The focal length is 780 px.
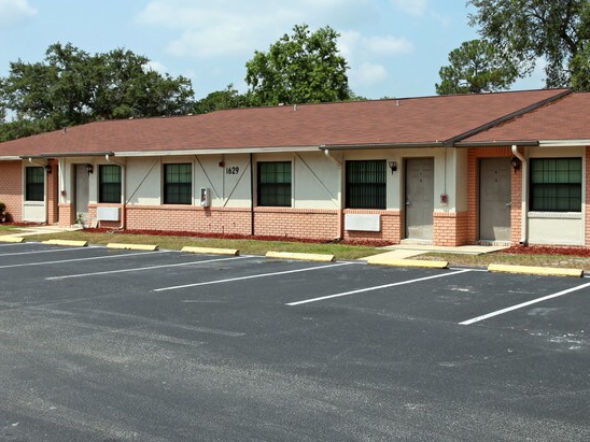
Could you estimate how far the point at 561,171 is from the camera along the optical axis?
18249 mm

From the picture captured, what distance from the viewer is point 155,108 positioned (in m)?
60.3

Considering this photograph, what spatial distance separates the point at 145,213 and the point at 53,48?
39189mm

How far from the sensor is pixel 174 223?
25.7 metres

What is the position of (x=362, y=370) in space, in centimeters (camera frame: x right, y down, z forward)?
(67, 146, 765)

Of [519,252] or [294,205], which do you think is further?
[294,205]

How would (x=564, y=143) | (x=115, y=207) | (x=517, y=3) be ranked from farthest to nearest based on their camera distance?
1. (x=517, y=3)
2. (x=115, y=207)
3. (x=564, y=143)

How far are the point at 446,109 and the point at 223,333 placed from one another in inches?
626

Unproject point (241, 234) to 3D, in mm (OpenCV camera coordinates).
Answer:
(-1589, 407, 23884)

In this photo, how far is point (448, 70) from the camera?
7094cm

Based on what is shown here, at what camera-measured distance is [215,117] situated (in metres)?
29.9

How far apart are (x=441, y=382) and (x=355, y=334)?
7.55 feet

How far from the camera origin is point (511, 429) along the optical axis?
18.9 feet

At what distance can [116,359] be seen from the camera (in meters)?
8.29

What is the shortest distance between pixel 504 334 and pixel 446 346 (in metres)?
1.00

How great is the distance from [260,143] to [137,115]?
38.6 metres

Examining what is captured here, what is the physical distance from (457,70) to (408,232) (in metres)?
52.8

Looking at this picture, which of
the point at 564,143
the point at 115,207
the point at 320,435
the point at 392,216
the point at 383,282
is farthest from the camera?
the point at 115,207

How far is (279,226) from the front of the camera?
2310 cm

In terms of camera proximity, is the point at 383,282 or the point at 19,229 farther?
the point at 19,229

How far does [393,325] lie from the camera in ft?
32.6

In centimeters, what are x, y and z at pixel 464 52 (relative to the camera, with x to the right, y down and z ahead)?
(1530, -1526, 6827)
